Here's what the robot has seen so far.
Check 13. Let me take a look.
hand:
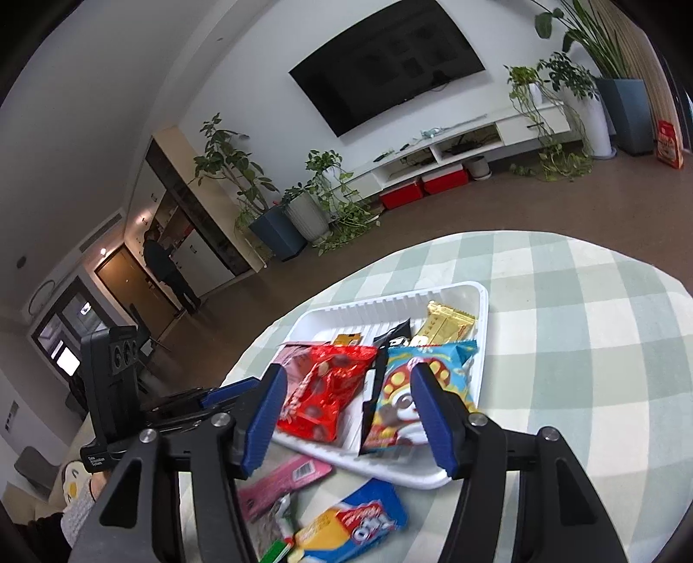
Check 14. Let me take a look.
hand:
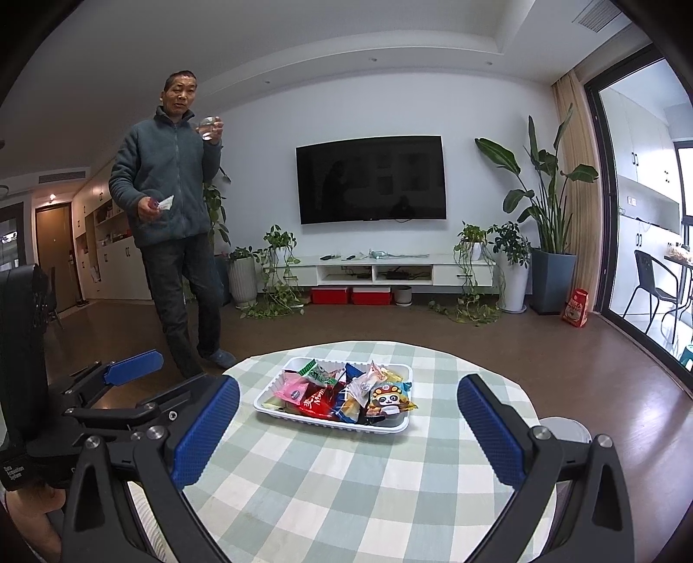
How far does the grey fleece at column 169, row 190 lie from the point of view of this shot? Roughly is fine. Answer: Around 92 cm
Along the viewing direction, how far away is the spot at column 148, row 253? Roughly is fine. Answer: Around 98 cm
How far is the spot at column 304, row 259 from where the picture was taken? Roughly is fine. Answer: Around 238 cm
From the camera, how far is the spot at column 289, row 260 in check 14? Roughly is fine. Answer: Around 229 cm
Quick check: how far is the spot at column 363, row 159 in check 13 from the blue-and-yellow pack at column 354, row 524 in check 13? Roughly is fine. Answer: Around 233 cm
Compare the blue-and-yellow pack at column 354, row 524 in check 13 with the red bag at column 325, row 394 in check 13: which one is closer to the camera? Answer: The blue-and-yellow pack
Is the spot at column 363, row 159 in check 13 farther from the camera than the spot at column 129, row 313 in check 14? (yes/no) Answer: No
